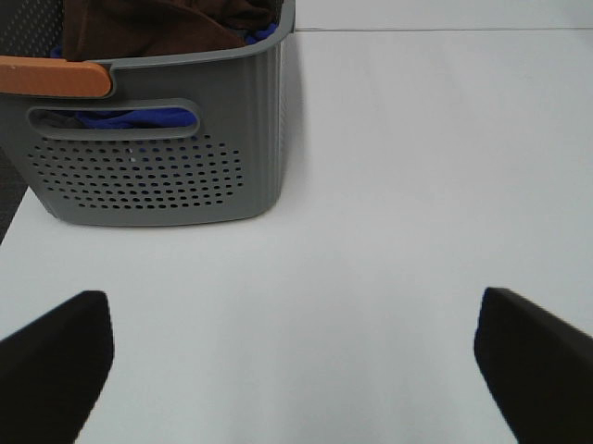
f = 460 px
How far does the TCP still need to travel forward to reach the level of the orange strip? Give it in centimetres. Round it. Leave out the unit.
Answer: 20
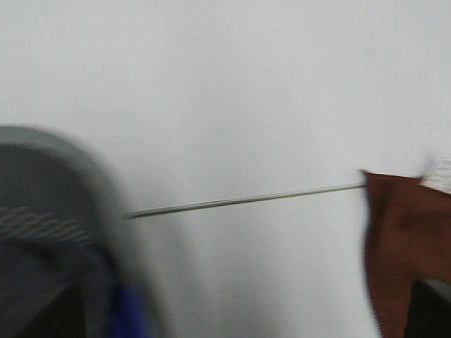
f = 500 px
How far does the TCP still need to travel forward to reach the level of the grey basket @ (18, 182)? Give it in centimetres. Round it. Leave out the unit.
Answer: 12
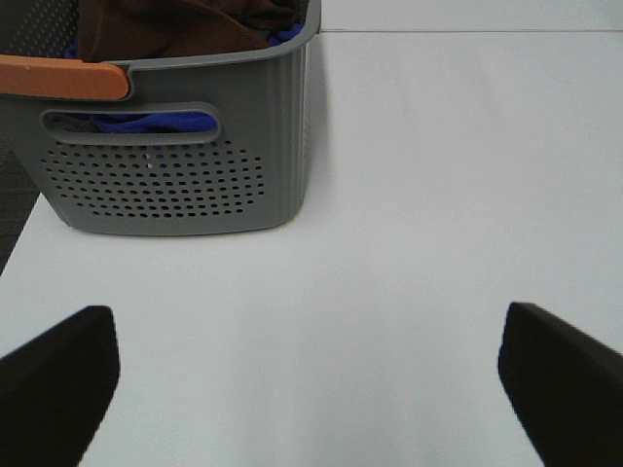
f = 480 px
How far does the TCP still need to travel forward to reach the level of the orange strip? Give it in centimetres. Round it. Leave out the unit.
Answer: 20
